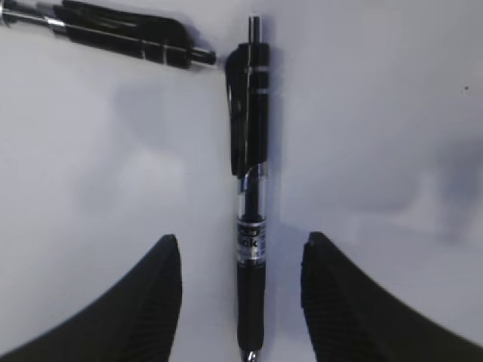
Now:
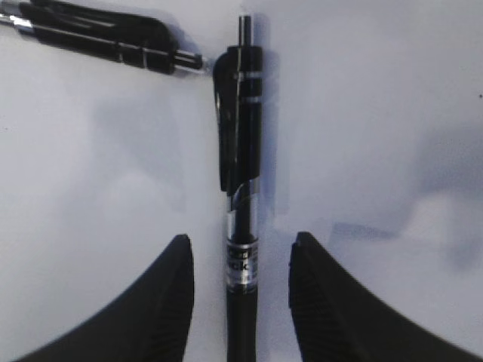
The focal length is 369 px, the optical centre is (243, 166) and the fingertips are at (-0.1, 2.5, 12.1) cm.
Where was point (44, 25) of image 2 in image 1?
[77, 24]
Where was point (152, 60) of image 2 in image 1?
[171, 56]
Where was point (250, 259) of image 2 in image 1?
[258, 237]
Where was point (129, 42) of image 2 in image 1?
[151, 40]
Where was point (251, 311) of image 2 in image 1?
[260, 285]
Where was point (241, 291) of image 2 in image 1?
[250, 266]
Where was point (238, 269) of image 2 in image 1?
[248, 246]
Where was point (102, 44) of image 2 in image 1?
[127, 41]
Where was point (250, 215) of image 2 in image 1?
[258, 196]
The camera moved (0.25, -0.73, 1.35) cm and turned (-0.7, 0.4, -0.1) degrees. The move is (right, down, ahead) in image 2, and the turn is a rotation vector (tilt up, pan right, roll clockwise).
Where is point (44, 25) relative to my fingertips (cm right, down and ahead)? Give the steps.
Match in image 1: (77, 24)
Lens distortion: small
Corrected for the turn = (77, 24) rotated by (0.7, -0.4, 0.1) degrees = (73, 18)
Parallax in x = 73 - 44 = 29 px
Pixels from centre = 73 - 243 = -170 px
Depth = (focal length * move right - pixels from centre * move ahead) / parallax = (369 * 0.25 - (-170) * 1.35) / 29 = (92.25 - (-229.5)) / 29 = 321.75 / 29 = 11.1 cm
Right of the camera = (x - centre x) * depth / focal length = (44 - 243) * 11.1 / 369 = -6.0 cm
Down from the camera = (y - centre y) * depth / focal length = (25 - 166) * 11.1 / 369 = -4.2 cm
From the fingertips = (right, down, depth) - fingertips = (-6.0, -4.2, 11.1) - (-0.1, 2.5, 12.1) = (-5.9, -6.7, -1.0) cm
Would the fingertips close on that exact spot? no
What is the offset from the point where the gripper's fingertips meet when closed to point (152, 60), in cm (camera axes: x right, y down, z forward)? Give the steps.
Match in image 1: (171, 56)
Lens distortion: small
Corrected for the turn = (171, 56) rotated by (0.7, -0.4, 0.1) degrees = (168, 51)
Parallax in x = 168 - 152 = 16 px
Pixels from centre = 168 - 243 = -75 px
Depth = (focal length * move right - pixels from centre * move ahead) / parallax = (369 * 0.25 - (-75) * 1.35) / 16 = (92.25 - (-101.25)) / 16 = 193.5 / 16 = 12.1 cm
Right of the camera = (x - centre x) * depth / focal length = (152 - 243) * 12.1 / 369 = -3.0 cm
Down from the camera = (y - centre y) * depth / focal length = (60 - 166) * 12.1 / 369 = -3.5 cm
From the fingertips = (right, down, depth) - fingertips = (-3.0, -3.5, 12.1) - (-0.1, 2.5, 12.1) = (-2.9, -6.0, 0.0) cm
Would the fingertips close on that exact spot? no
